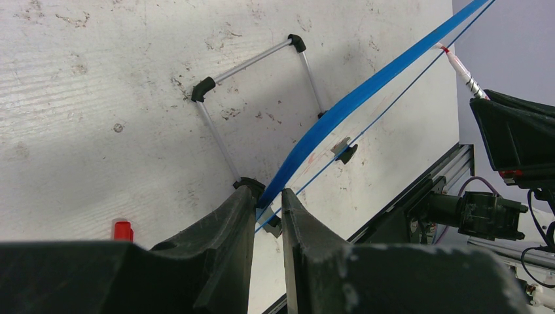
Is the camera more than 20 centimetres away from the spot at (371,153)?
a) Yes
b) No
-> a) Yes
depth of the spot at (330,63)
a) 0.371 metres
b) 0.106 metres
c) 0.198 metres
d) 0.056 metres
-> a) 0.371 metres
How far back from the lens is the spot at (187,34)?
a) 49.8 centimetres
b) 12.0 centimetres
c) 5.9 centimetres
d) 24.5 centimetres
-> d) 24.5 centimetres
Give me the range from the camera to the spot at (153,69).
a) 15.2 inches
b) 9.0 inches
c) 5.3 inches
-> b) 9.0 inches
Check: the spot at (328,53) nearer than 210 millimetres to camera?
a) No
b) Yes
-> a) No
